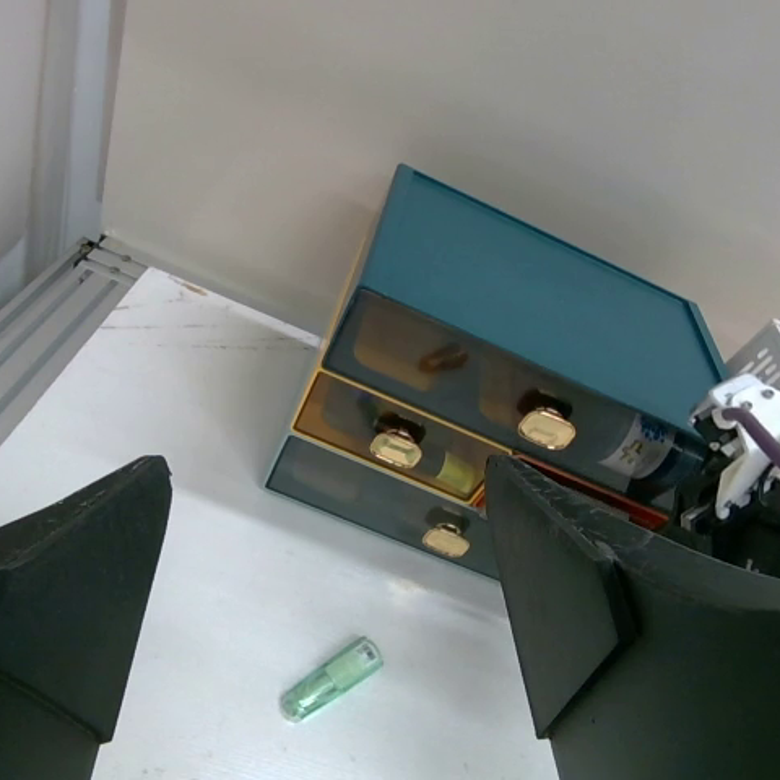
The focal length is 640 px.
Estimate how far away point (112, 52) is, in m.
0.655
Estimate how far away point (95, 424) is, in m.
0.549
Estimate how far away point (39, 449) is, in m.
0.513
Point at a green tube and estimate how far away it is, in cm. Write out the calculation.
Position in the image: (359, 658)
Edge pixels: (285, 714), (376, 648)
Apparent size = √((376 − 285)² + (714 − 648)²) = 112 px
True size ≈ 8.4 cm
Depth = focal length × true size ÷ apparent size = 640 × 8.4 ÷ 112 = 48.0 cm
